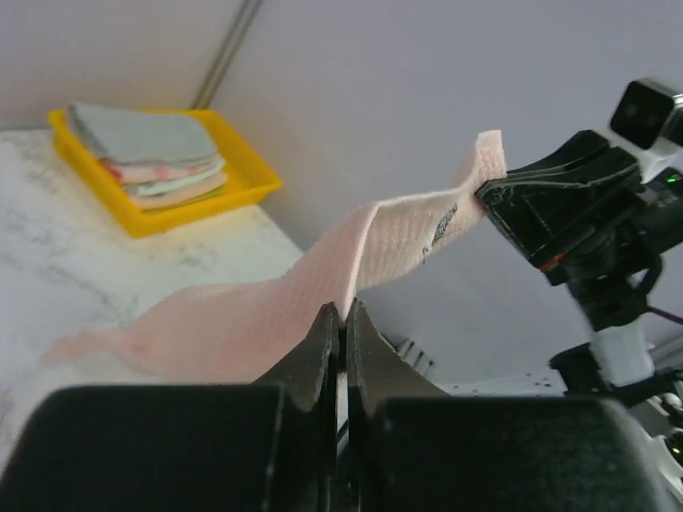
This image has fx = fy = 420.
[INFO] camera depth of point (9, 289): 50.2cm
[INFO] deeper object, point (162, 141) vs point (104, 297): Point (162, 141)
[INFO] est. distance point (175, 42) to point (298, 114): 26.7cm
[INFO] point (226, 179) depth value: 86.5cm
[INFO] point (175, 42) observed depth: 79.3cm
[INFO] point (298, 114)/point (40, 224) closer to camera: Point (40, 224)
[INFO] point (162, 141) → point (9, 289) length: 36.1cm
[INFO] Euclidean point (226, 179)–point (104, 297): 37.5cm
